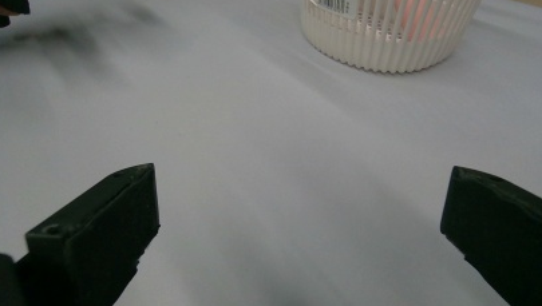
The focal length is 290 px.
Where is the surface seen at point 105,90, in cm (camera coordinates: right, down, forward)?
(-15.0, -5.7, 26.1)

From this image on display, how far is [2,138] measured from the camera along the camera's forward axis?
0.752 ft

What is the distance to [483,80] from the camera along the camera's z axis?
9.06 inches

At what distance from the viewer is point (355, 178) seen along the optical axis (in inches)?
7.09

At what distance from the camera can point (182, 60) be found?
0.283 metres

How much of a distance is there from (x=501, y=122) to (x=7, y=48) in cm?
48.2

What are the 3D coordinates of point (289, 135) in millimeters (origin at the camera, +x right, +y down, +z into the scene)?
(13, -12, 208)

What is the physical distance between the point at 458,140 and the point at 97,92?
0.962ft

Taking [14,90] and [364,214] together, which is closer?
[364,214]

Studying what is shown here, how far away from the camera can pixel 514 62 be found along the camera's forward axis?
242mm

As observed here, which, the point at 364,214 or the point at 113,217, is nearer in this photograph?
the point at 113,217

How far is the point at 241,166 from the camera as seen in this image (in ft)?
0.634

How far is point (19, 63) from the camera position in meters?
0.302

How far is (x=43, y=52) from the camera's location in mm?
315

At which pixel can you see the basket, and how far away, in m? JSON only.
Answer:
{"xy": [394, 31], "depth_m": 0.212}

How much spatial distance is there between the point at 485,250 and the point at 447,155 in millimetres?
127

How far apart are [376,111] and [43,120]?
0.884 ft

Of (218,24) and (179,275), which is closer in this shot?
(179,275)
